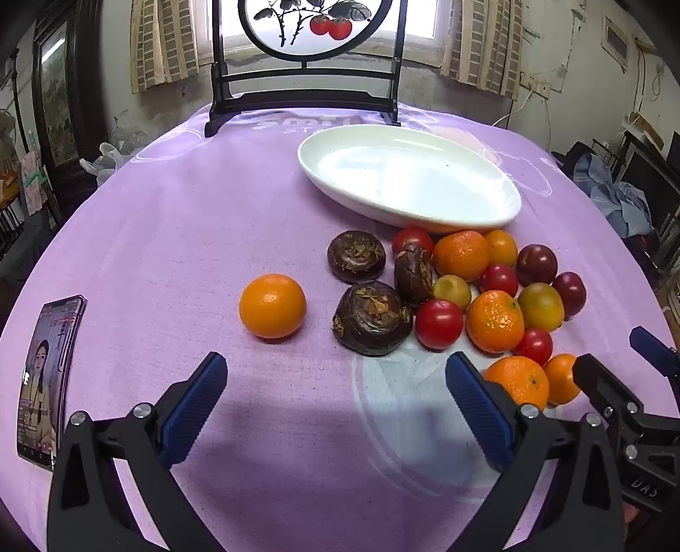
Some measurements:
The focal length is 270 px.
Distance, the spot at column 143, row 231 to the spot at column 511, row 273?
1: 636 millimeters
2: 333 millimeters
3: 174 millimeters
2
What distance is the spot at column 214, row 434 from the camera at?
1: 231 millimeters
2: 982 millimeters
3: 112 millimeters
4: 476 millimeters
3
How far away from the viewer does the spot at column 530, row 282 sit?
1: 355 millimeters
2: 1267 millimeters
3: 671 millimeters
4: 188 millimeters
4
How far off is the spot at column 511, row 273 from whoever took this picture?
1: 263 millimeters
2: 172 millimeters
2
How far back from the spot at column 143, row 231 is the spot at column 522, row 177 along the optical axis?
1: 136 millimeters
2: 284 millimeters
1
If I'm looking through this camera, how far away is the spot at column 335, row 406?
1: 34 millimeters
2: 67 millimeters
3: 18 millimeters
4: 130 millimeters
4
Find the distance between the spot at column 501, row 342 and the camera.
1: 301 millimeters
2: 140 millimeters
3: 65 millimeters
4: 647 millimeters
2
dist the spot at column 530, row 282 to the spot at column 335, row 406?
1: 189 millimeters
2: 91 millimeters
1
